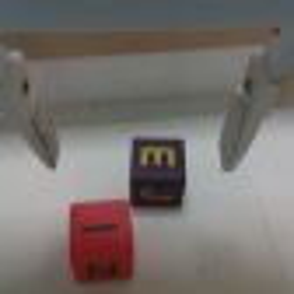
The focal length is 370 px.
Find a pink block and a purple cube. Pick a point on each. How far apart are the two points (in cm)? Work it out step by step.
Pink block: pixel (103, 239), depth ≈ 19.1 cm
Purple cube: pixel (162, 173), depth ≈ 22.4 cm
Difference in the image plane ≈ 4.5 cm
Depth difference = 22.4 - 19.1 = 3.3 cm
Distance = √(difference in the image plane² + depth difference²) = √(4.5² + 3.3²) = 5.6 cm
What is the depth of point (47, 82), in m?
0.278
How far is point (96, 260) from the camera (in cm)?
19.1
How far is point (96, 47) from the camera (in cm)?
22.9
